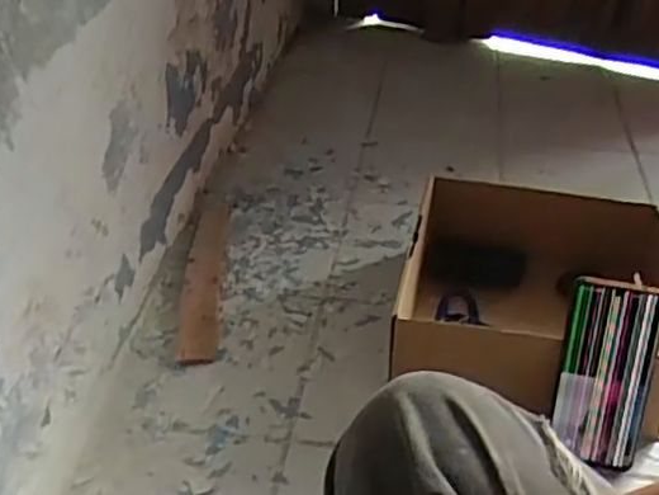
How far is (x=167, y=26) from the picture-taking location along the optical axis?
2.762 ft

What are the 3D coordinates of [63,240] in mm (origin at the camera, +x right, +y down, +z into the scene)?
(-223, -6, 662)

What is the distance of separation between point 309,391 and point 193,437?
0.117 m

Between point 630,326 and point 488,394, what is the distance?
0.233m

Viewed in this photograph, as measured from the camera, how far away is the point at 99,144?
706 mm

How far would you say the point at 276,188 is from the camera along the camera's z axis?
1066 mm

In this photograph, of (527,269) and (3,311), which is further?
(527,269)

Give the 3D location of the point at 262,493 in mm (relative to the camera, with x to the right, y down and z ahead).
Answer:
(-57, 211, 666)

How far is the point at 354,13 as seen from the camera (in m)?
1.610

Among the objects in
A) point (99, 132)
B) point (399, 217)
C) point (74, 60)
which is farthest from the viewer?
point (399, 217)

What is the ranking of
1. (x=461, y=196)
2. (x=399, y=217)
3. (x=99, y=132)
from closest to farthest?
(x=99, y=132) < (x=461, y=196) < (x=399, y=217)

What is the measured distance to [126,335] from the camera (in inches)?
31.64

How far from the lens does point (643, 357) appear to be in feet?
2.139

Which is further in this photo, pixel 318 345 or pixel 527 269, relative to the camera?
pixel 527 269

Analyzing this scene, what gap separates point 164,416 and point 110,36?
0.353 m

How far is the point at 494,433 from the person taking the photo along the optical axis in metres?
0.440

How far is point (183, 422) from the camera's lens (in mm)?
729

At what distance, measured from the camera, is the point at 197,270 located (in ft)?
2.946

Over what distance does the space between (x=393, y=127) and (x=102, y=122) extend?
0.687 meters

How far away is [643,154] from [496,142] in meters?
0.368

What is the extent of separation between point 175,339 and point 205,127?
0.325 meters

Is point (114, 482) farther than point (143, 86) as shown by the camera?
No

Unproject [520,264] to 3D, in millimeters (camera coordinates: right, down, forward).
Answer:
(221, 20, 885)
